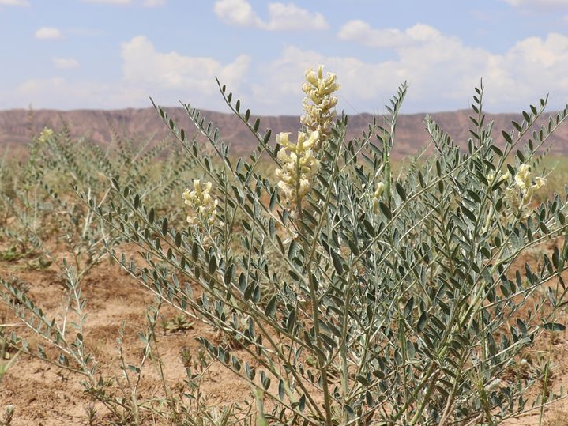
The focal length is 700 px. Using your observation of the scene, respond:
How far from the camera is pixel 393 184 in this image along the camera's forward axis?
78.5 inches

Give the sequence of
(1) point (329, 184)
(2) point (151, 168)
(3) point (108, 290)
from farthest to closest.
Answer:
(2) point (151, 168) > (3) point (108, 290) > (1) point (329, 184)

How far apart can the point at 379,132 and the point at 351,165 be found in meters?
0.15

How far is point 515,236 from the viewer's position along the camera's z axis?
1795mm

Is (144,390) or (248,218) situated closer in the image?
(248,218)

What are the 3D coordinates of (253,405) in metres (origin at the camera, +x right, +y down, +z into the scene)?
(-0.11, 0.69, 2.53)

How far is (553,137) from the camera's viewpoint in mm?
2390

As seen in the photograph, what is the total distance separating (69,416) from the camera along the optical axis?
301cm

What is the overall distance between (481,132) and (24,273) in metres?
3.83

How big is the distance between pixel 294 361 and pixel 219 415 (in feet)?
1.47

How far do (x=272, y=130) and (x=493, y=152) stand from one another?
2.15 ft

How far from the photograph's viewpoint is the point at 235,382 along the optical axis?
334 cm

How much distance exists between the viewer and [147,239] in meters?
1.77

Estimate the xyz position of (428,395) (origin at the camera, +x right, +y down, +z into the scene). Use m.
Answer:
(0.40, 0.50, 1.89)

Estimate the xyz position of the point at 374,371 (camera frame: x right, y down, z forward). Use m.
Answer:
(0.26, 0.45, 2.00)

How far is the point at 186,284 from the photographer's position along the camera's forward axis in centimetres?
252

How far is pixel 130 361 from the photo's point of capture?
11.8 feet

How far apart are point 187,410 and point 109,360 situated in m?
1.39

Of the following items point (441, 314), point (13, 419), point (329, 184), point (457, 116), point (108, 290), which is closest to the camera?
point (329, 184)

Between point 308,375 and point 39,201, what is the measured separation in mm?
3965

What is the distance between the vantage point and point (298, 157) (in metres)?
1.63

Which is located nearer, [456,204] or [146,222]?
[146,222]

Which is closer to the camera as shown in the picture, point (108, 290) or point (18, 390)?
point (18, 390)
